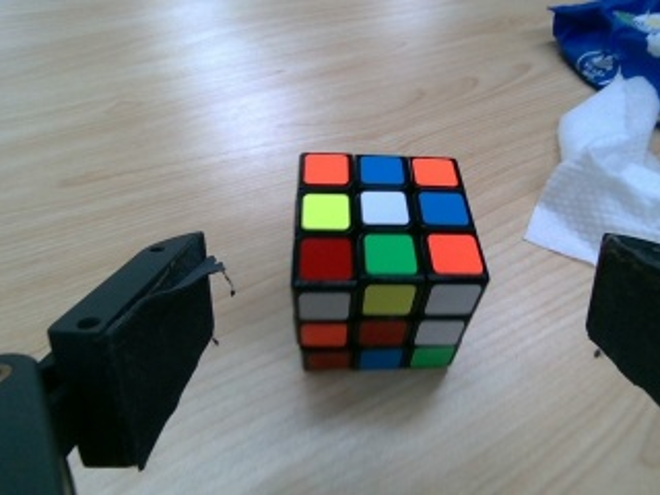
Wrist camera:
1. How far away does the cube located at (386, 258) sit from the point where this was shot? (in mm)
The cube located at (386, 258) sits about 127 mm away.
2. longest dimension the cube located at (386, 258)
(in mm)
That's around 75 mm.
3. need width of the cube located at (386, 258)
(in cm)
Just about 5 cm.
